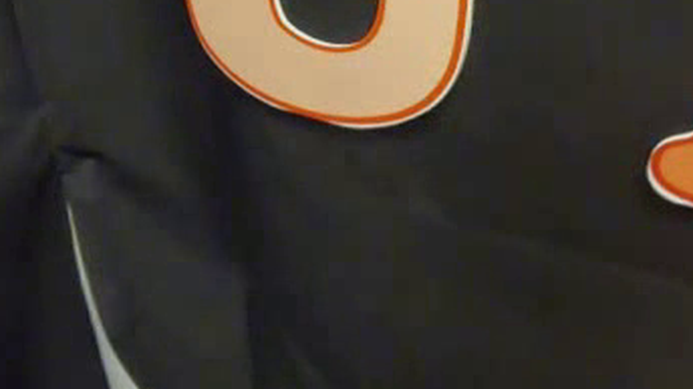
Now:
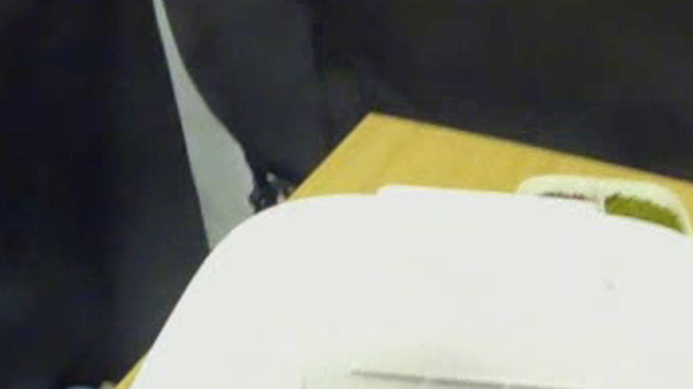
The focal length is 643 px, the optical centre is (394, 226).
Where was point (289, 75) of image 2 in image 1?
[221, 349]
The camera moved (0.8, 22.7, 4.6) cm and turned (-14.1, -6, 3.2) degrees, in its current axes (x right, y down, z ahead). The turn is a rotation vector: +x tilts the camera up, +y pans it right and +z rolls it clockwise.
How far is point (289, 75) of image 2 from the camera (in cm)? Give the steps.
In image 1: (221, 349)
Lens distortion: too large to triangulate
Estimated depth: about 92.1 cm
